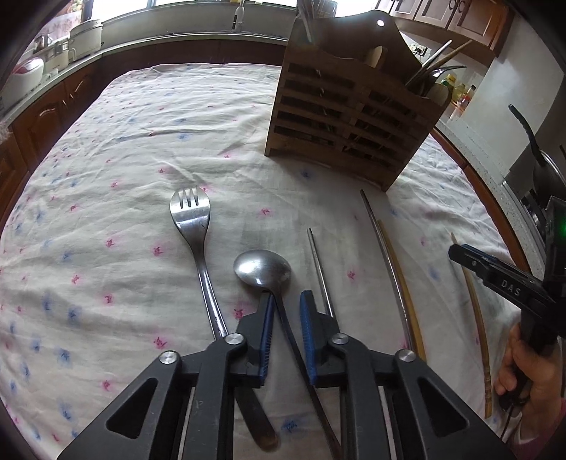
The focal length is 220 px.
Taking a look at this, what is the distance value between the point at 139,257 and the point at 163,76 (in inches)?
17.13

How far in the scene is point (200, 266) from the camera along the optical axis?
0.131 metres

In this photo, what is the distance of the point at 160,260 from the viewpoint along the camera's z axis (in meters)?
0.129

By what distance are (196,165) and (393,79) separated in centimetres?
18.1

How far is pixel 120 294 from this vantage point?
10.9 centimetres

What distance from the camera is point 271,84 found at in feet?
1.156

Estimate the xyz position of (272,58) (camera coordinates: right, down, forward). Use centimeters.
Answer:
(-4.3, -90.6, 88.6)

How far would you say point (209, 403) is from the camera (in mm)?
48

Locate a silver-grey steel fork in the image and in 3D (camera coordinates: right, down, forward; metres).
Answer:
(191, 219), at (-0.061, -0.010, 0.145)

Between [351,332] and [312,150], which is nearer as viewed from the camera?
[351,332]

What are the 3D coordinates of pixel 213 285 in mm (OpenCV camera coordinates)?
(-41, 31, 128)

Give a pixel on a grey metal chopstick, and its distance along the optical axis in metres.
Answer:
(320, 272), 0.147 metres

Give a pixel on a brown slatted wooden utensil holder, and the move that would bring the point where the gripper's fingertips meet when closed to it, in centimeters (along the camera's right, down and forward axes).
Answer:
[346, 117], offset (5.6, -13.2, 3.2)

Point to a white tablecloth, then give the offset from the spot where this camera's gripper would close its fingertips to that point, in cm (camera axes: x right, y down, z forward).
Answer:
[123, 148], offset (-17.0, -12.7, 5.3)

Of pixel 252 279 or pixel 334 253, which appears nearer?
pixel 252 279

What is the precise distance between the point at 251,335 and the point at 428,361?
139 mm

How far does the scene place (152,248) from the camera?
132mm

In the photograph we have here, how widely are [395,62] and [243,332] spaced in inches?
9.82

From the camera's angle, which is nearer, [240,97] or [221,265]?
[221,265]

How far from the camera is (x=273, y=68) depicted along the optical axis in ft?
1.354

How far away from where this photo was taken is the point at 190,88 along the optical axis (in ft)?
0.990
